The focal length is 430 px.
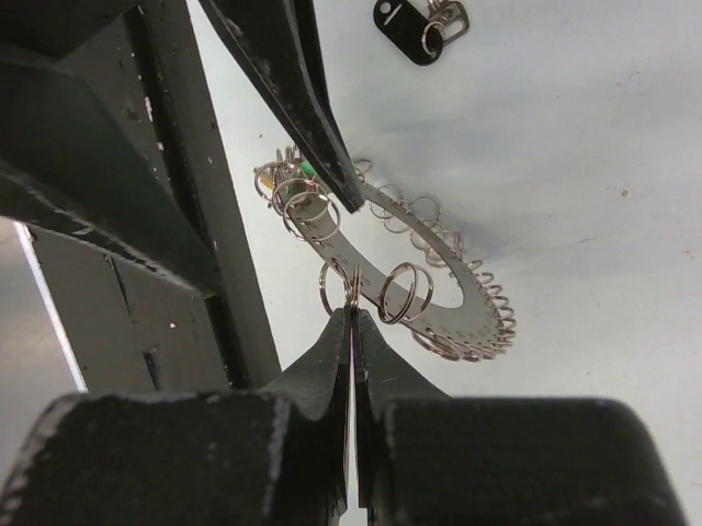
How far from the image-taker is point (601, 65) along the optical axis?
0.25 metres

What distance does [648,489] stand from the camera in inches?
1.17

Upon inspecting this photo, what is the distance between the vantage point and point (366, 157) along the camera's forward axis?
0.912 ft

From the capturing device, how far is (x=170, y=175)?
0.29m

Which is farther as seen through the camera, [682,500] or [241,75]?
[682,500]

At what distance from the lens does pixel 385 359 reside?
96mm

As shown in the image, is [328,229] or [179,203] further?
[179,203]

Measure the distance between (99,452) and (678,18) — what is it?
32.7cm

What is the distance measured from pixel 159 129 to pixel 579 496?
1.034 feet

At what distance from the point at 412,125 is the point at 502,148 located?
0.191ft

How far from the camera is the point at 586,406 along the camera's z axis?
0.110 feet

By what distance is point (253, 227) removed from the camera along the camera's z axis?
30.1cm

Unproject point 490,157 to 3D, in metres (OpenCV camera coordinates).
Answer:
(0.085, -0.068, 0.270)

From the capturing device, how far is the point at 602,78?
25.1 cm

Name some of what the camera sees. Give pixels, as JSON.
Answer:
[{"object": "black-tagged key", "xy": [408, 15]}, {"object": "keyring", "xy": [434, 258]}]

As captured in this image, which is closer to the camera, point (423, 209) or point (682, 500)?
point (423, 209)

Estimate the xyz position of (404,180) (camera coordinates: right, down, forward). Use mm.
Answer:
(31, -55, 279)
